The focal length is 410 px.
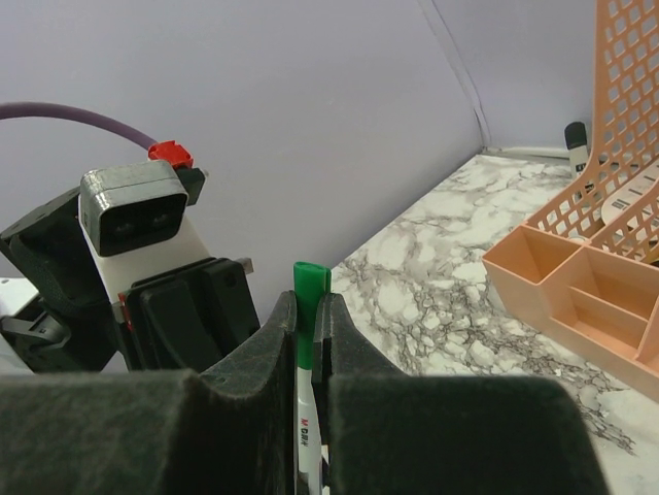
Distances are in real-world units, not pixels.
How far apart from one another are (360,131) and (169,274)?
61.7 cm

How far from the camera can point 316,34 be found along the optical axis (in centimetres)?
69.0

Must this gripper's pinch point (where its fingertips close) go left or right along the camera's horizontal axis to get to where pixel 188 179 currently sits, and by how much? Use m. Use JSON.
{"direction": "left", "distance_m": 0.066}

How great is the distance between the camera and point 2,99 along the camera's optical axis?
56.3 cm

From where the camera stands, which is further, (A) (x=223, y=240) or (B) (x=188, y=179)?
(A) (x=223, y=240)

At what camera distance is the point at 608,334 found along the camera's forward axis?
0.384 m

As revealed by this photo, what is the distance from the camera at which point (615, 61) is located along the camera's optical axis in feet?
1.405

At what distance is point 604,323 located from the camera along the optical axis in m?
0.376

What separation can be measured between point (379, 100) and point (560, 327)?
0.530m

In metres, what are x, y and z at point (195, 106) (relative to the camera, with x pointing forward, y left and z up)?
(0.658, 0.222, 0.232)

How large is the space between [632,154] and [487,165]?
311 millimetres

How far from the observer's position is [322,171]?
76.5 cm

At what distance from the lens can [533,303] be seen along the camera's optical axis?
407 mm

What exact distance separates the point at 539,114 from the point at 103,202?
719mm

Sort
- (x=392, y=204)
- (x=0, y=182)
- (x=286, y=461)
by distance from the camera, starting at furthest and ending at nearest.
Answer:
(x=392, y=204), (x=0, y=182), (x=286, y=461)

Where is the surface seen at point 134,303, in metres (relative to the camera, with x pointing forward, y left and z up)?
(0.195, 0.096, -0.026)

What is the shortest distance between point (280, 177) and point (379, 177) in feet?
0.657

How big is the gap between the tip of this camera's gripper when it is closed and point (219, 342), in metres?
0.088

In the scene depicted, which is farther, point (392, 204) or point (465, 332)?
point (392, 204)

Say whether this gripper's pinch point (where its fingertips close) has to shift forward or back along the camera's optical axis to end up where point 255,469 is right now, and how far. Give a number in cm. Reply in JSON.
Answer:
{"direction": "back", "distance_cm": 9.3}

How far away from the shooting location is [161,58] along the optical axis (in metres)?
0.621

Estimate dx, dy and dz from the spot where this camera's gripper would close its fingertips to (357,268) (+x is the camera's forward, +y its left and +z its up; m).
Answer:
(0.599, -0.055, -0.017)

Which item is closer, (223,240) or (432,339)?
(432,339)

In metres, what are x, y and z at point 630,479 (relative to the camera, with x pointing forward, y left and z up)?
(0.304, -0.226, -0.173)

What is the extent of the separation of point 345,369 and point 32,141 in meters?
0.699

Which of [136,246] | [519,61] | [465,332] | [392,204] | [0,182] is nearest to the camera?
[136,246]

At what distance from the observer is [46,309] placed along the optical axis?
0.281m
